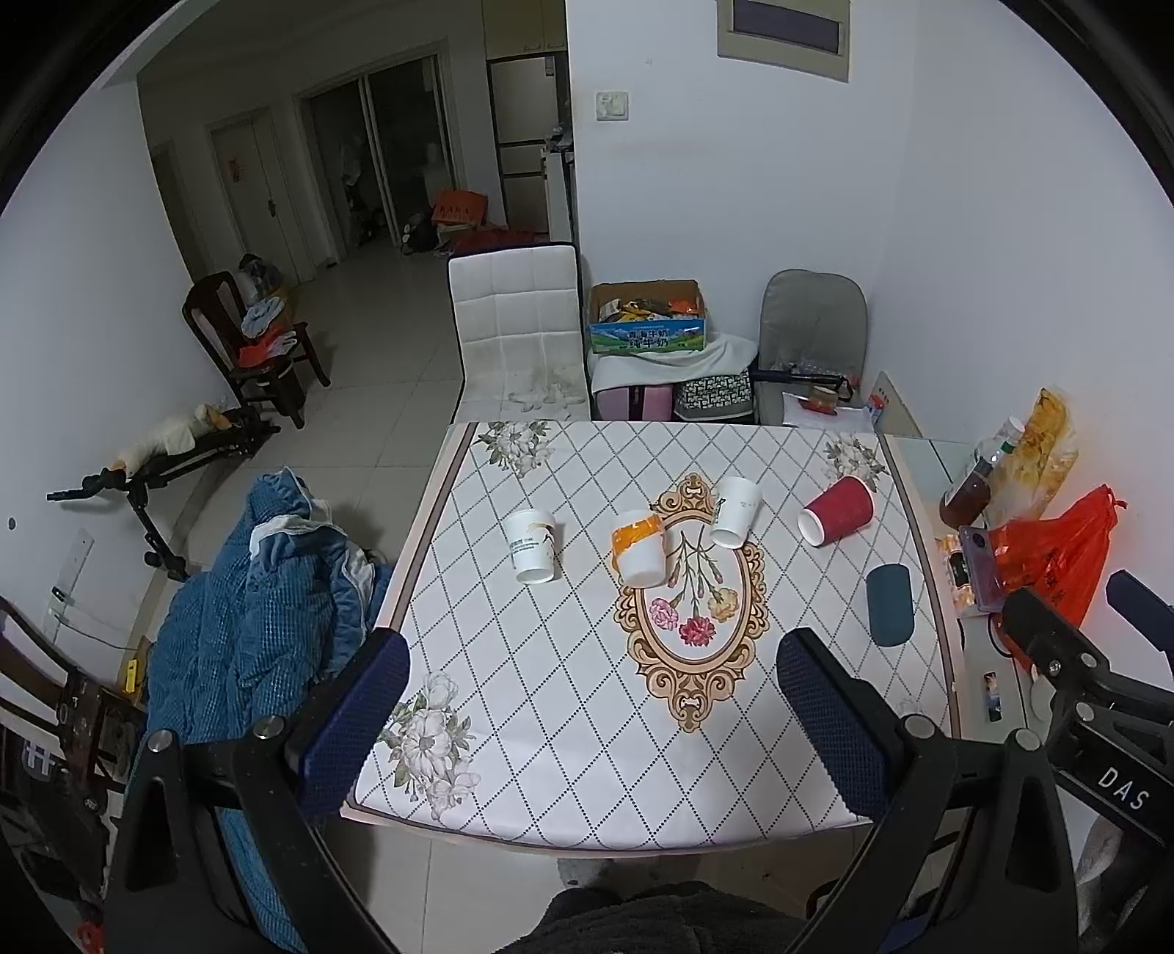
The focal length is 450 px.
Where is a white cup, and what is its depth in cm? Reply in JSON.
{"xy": [735, 512], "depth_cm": 62.5}
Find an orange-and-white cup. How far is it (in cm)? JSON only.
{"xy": [638, 547], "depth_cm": 58.6}
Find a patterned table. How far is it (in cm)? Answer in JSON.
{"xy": [513, 720], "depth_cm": 51.1}
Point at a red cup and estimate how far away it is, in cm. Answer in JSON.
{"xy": [836, 511], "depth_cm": 60.4}
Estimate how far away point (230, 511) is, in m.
1.68
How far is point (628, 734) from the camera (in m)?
0.49
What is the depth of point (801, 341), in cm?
131.3
